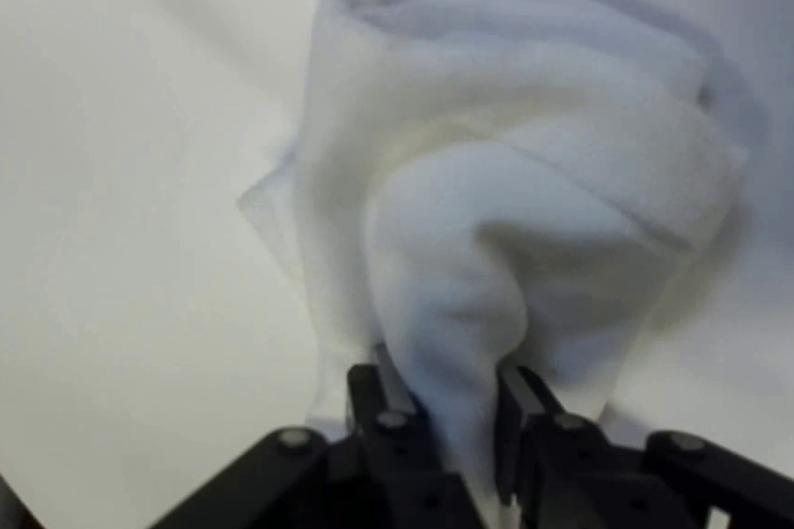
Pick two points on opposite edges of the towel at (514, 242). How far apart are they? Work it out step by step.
True size ≈ 9.5 cm
Edges: (302, 113), (644, 321)
Size in pixels = √((644 - 302)² + (321 - 113)²) = 400 px
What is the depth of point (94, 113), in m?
0.192
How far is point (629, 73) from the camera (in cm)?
12.9
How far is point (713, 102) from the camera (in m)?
0.132
